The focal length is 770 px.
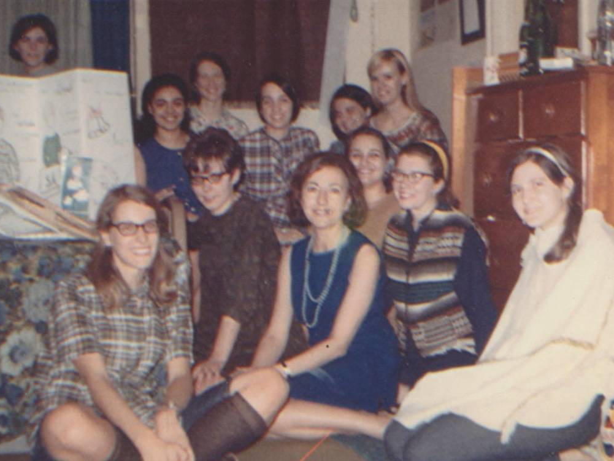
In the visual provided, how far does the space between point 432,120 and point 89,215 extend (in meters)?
1.53

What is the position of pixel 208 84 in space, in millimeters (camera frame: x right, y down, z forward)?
(-420, -625, 3283)

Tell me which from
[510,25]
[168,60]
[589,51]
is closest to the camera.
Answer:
[589,51]

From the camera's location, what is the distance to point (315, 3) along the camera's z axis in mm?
4418

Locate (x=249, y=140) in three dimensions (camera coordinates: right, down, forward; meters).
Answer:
(-0.23, -0.36, 3.09)

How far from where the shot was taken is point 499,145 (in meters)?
2.52

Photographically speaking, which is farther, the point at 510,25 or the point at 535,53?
the point at 510,25

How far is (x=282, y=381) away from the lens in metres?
1.93

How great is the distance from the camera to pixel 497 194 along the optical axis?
2.54 metres

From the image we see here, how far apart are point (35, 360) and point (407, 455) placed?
0.95 m

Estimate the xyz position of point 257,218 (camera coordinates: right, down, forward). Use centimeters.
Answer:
(-15, -4, 233)

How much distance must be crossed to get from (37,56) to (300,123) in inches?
67.2

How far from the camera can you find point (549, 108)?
7.46 ft

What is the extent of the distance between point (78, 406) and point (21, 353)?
0.27 metres

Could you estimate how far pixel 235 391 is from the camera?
1.87 metres

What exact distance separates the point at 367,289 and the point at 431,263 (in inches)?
8.9

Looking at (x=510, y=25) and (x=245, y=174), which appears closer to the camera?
(x=245, y=174)

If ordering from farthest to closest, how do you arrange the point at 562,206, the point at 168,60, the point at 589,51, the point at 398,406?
the point at 168,60 → the point at 589,51 → the point at 398,406 → the point at 562,206

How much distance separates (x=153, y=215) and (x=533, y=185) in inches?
37.3

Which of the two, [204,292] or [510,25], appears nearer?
[204,292]

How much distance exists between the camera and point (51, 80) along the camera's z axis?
79.1 inches

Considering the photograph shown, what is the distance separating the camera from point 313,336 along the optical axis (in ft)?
7.26

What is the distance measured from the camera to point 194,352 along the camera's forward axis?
2.34 meters
